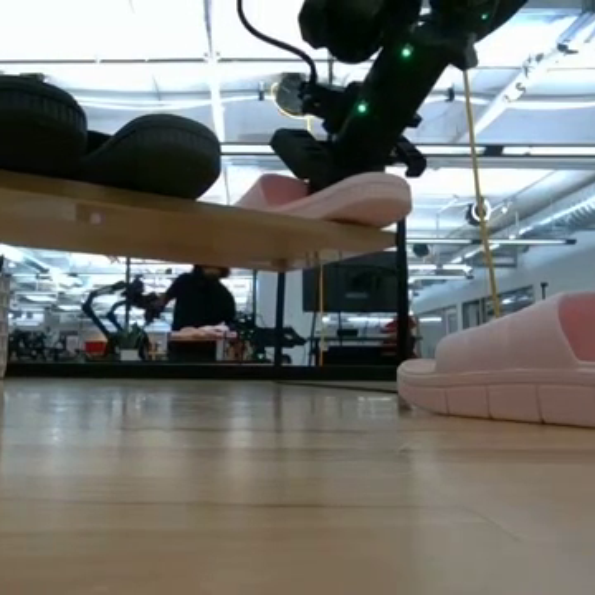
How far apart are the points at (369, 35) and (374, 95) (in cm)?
5.0
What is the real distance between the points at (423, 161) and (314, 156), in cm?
15.8
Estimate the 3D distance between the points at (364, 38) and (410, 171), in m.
0.14
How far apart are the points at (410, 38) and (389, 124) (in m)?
0.07
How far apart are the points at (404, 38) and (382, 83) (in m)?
0.04
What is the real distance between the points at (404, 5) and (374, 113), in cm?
9.2
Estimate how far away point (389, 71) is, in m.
0.46
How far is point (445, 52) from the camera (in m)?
0.44
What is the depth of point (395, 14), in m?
0.47
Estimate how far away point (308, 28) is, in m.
0.50
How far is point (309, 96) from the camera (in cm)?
51.5
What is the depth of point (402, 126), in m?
0.49
